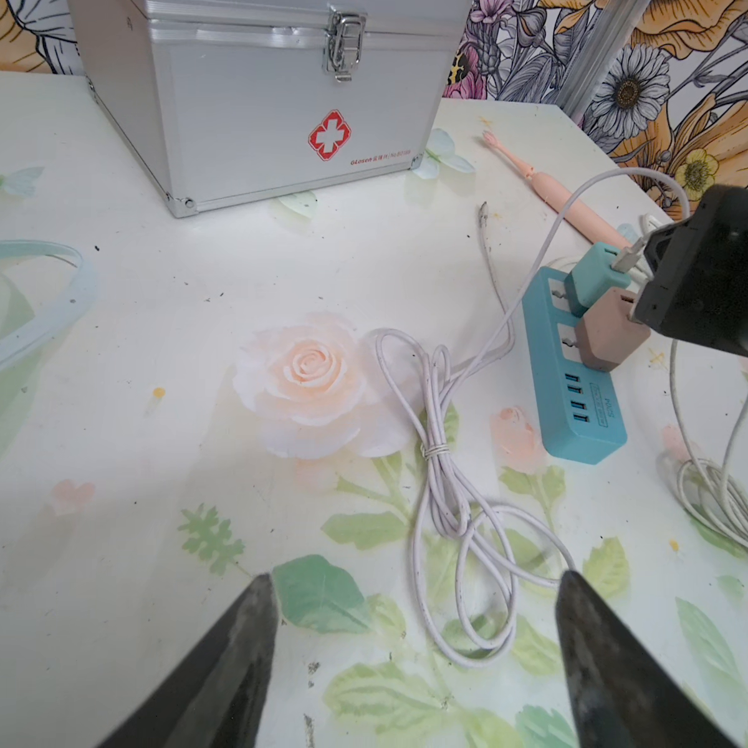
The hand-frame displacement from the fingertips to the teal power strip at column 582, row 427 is 112 mm right, 82 mm down and 180 mm forward.
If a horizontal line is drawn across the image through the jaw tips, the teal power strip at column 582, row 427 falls above it.
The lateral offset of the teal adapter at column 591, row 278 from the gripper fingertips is 136 mm right.
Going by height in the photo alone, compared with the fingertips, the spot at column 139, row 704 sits lower.
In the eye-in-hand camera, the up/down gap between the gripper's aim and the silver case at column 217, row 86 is 113 mm up.
